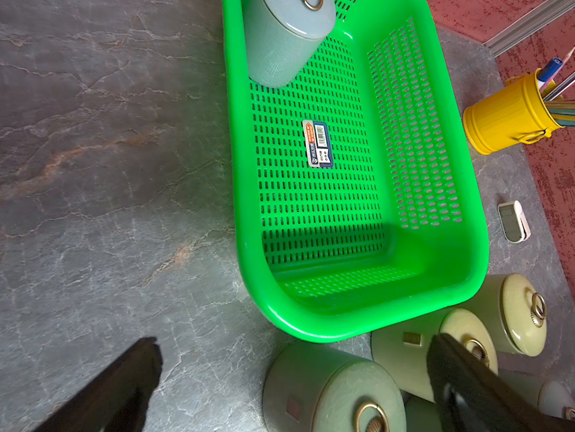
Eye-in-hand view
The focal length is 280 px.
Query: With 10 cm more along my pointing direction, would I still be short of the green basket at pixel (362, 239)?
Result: yes
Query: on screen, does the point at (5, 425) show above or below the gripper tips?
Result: The point at (5, 425) appears below the gripper tips in the shot.
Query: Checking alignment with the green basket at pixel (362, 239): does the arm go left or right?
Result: For alignment with the green basket at pixel (362, 239), the direction of travel is right.
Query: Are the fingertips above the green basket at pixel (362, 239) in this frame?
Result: No.
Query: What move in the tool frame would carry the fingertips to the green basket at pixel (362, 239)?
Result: In the end effector's own frame, reaching the green basket at pixel (362, 239) takes a move of 8.1 cm right, 11.0 cm down and 20.8 cm forward.
